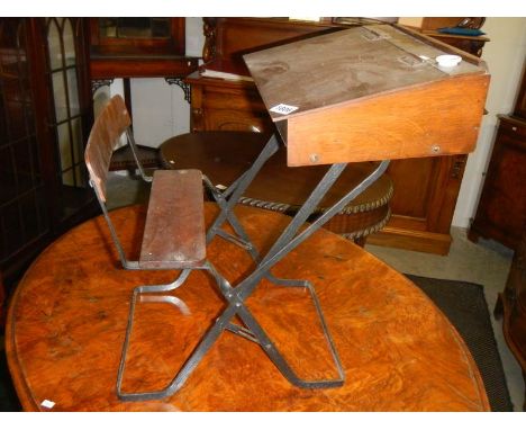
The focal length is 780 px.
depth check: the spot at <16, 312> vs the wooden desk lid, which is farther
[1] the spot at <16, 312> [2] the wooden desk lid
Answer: 1
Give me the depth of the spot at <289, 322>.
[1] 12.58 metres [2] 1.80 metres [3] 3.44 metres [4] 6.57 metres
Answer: 2
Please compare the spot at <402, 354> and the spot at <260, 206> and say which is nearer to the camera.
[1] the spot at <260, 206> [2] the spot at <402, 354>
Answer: 2
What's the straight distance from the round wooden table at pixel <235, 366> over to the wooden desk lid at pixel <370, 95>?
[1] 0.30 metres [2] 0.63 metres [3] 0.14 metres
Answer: 2
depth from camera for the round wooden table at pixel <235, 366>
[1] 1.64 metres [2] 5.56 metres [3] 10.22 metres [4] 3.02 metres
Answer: 1
